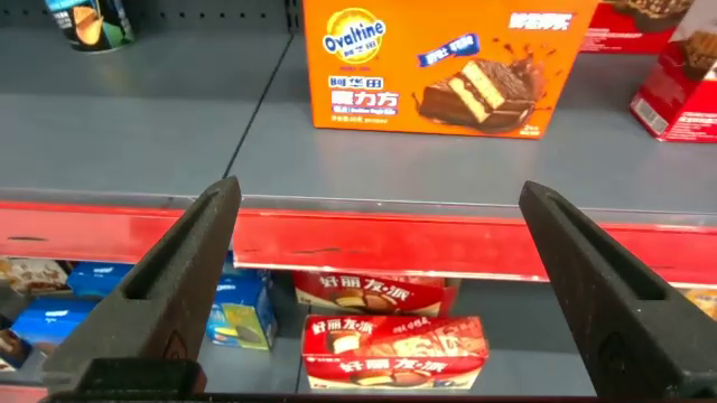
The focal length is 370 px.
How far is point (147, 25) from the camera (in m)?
0.450
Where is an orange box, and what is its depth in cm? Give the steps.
Pixel: (449, 66)
Edge pixels: (309, 69), (569, 69)
Size in the image = 569 - 309 = 260 px
Actual size: about 17.6 cm
Distance from the camera = focal length * actual size / size in the image = 370 * 17.6 / 260 = 25.0 cm
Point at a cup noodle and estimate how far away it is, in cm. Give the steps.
Pixel: (352, 292)
Edge pixels: (296, 290), (454, 297)
Size in the image = sqrt((454 - 296)^2 + (297 - 290)^2) = 158 px
Actual size: about 24.9 cm
Distance from the camera = focal length * actual size / size in the image = 370 * 24.9 / 158 = 58.3 cm
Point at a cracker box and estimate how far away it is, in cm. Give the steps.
Pixel: (401, 353)
Edge pixels: (302, 351), (487, 353)
Size in the image = sqrt((487 - 302)^2 + (353 - 351)^2) = 185 px
Actual size: about 23.7 cm
Distance from the camera = focal length * actual size / size in the image = 370 * 23.7 / 185 = 47.4 cm
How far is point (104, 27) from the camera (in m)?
0.389
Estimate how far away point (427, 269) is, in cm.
23.5
